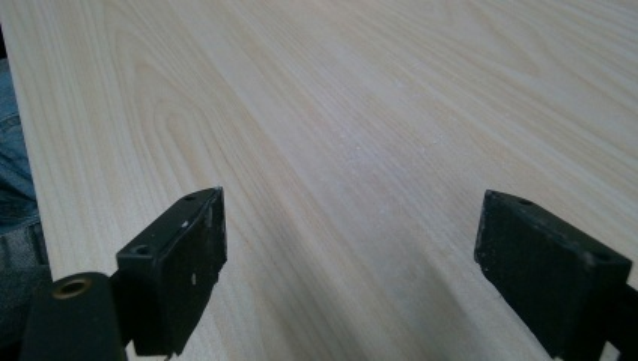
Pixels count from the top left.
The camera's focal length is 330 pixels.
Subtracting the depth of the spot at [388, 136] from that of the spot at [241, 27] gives 1.9 inches.
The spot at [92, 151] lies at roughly 6.5 inches from the camera.
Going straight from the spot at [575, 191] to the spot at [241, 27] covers 7.6 inches.
